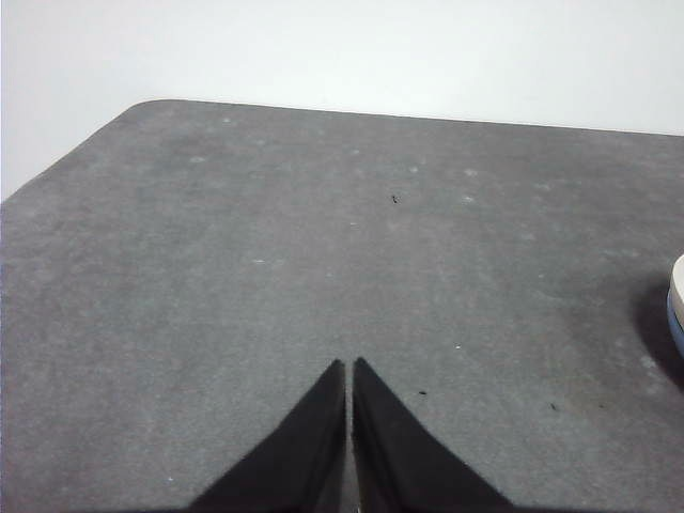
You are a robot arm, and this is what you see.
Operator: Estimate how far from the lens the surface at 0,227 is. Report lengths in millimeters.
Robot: 379mm, roughly.
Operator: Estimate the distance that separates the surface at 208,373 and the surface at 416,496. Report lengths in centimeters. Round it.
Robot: My estimate is 22cm.
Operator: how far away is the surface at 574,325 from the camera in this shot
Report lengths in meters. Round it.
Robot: I'd say 0.33m.
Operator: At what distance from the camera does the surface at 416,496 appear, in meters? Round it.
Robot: It's roughly 0.07m from the lens.
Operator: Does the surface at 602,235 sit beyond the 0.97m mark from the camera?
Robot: No.
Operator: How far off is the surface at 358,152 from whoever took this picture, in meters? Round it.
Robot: Its depth is about 0.57m.
